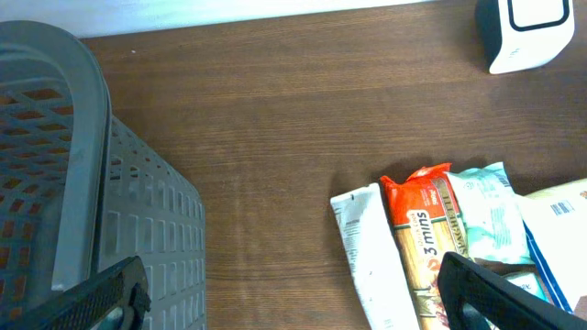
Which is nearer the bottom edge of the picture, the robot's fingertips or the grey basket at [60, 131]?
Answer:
the robot's fingertips
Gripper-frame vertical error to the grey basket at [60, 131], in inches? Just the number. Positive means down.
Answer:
1.0
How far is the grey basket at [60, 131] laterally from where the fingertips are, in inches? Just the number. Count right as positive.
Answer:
-9.0
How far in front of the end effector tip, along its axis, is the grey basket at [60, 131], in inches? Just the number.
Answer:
7.9
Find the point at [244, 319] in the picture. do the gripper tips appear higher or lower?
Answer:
higher
